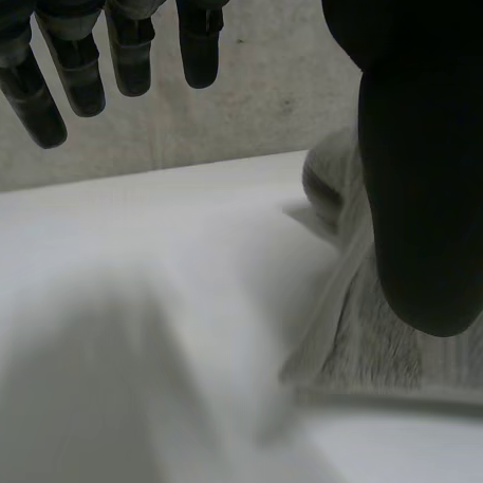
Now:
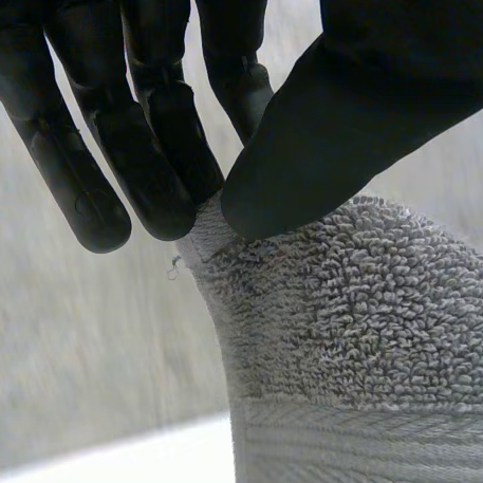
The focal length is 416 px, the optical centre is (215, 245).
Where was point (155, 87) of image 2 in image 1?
moved
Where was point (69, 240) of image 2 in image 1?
out of view
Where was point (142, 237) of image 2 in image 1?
out of view
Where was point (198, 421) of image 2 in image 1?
[195, 163]
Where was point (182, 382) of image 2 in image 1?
[179, 118]
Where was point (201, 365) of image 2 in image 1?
[201, 101]
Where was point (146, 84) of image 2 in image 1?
moved
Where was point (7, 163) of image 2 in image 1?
out of view
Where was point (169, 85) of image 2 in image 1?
moved
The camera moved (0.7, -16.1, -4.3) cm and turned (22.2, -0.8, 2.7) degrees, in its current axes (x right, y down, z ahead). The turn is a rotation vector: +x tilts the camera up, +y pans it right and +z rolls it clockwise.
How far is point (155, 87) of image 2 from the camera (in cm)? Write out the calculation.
Same point in image 1: it moved, so can't triangulate
Depth by eye ≈ 14.3 cm
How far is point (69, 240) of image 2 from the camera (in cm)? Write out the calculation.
Same point in image 1: out of view, so can't triangulate
Depth by eye ≈ 60.5 cm
